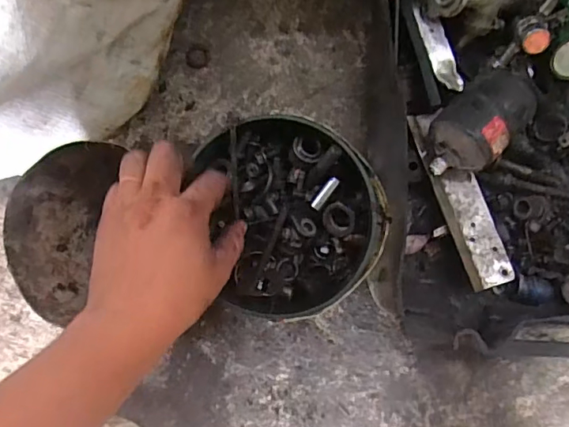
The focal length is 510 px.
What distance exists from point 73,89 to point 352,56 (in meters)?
0.322

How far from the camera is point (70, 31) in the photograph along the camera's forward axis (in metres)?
0.458

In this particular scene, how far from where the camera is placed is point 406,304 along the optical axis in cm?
59.1

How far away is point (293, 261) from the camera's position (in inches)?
19.20

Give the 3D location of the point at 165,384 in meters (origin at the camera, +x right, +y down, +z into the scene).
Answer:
(-0.152, 0.219, 0.647)

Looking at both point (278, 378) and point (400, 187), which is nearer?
point (400, 187)

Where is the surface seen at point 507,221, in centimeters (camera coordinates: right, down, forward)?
(25.0, 0.8, 57.5)

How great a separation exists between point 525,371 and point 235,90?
1.591 feet

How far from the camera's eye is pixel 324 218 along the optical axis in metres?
0.467

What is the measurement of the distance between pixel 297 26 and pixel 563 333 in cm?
48.3

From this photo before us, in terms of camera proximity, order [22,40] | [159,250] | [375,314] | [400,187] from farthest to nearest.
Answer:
[375,314] → [400,187] → [22,40] → [159,250]

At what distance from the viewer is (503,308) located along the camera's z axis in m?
0.585

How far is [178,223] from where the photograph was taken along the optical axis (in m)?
0.356

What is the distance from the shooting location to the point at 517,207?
569 millimetres

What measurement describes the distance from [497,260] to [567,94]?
20.3 cm

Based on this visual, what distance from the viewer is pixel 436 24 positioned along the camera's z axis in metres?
0.570

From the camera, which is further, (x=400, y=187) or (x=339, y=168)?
(x=400, y=187)

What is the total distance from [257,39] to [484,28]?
26.5 centimetres

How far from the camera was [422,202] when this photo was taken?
0.596 meters

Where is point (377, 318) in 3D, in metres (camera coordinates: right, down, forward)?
(0.112, 0.127, 0.618)

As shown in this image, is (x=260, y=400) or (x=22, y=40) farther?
(x=260, y=400)

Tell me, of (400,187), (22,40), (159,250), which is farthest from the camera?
(400,187)

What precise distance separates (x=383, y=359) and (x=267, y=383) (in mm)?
146
